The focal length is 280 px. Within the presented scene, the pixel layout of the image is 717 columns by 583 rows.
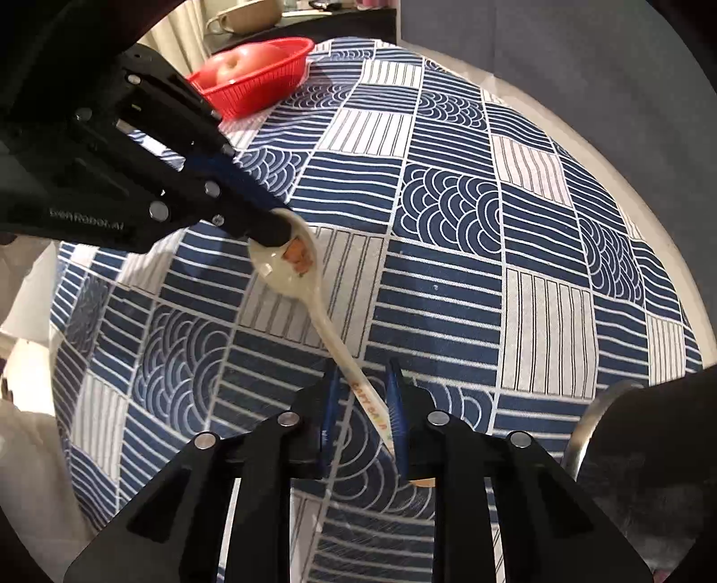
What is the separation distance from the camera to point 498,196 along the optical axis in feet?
0.558

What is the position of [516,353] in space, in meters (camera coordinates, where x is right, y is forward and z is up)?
(0.086, 0.130, -0.030)

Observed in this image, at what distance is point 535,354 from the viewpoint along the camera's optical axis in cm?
12.8

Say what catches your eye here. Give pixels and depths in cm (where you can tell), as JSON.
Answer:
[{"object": "cream ceramic spoon", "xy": [309, 286], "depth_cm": 13.5}, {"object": "apple", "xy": [244, 61]}, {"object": "blue patterned tablecloth", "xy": [471, 233], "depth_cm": 15.9}, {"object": "red mesh basket", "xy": [264, 76]}]

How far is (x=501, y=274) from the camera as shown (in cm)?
14.8

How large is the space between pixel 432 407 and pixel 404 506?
6.7 cm

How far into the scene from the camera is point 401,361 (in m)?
0.133

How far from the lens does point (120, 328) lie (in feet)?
0.491

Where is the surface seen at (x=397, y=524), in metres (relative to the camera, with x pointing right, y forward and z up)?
(0.020, 0.100, -0.111)

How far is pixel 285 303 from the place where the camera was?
0.149 metres

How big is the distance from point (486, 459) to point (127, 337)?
0.724 feet

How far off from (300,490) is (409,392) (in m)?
0.079

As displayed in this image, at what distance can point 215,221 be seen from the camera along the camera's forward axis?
3.82 inches

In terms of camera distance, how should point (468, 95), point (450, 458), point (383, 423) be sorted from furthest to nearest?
point (468, 95)
point (383, 423)
point (450, 458)

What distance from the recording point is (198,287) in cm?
15.7

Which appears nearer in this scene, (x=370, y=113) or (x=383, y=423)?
(x=383, y=423)

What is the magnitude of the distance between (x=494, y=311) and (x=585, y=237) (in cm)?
11.5

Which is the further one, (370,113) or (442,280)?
(370,113)
